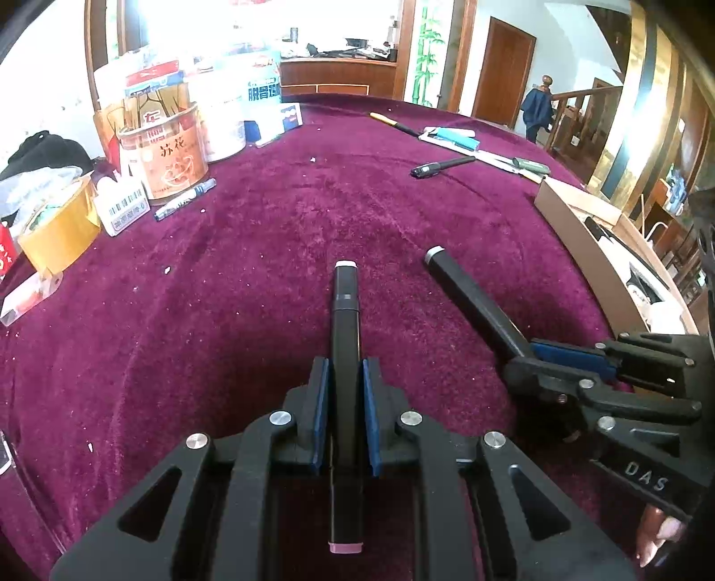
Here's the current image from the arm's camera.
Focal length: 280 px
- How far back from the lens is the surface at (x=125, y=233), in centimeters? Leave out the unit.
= 18.8
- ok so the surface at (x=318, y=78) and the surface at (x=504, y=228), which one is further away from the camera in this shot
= surface at (x=318, y=78)
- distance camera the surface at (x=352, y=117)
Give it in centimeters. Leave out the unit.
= 40.0
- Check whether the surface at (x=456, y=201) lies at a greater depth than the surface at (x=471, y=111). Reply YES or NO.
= NO
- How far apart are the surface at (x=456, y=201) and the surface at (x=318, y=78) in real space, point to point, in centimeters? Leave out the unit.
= 95.4
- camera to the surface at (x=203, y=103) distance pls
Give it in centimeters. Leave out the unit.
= 21.0
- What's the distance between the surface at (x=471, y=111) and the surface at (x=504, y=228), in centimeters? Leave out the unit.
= 504.0
